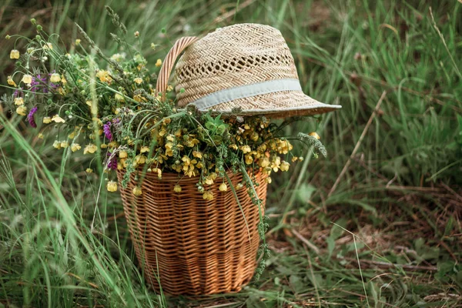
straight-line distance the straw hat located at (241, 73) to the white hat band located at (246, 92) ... 3.1 cm.
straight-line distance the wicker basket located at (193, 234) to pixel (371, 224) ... 45.2 cm.
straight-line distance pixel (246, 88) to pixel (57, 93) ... 30.5 cm.
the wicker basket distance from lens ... 104.6 cm.
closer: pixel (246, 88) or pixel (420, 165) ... Pixel (246, 88).
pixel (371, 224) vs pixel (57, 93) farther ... Pixel (371, 224).
